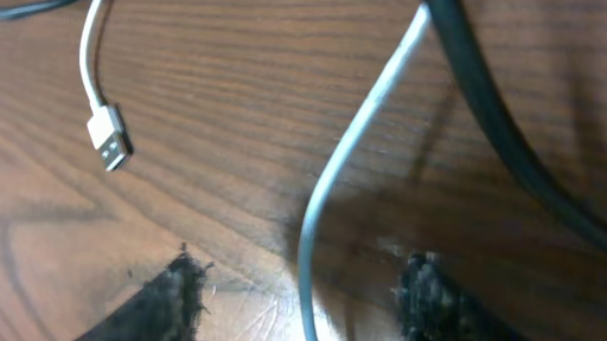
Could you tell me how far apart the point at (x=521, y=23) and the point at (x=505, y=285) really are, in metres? 0.061 metres
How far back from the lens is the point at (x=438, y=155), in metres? 0.098 metres
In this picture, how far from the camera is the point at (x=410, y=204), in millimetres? 101 millimetres
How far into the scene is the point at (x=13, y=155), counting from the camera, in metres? 0.208 metres
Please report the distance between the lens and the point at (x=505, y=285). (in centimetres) 9.1 centimetres
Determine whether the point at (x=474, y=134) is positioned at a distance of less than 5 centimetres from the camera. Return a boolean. False
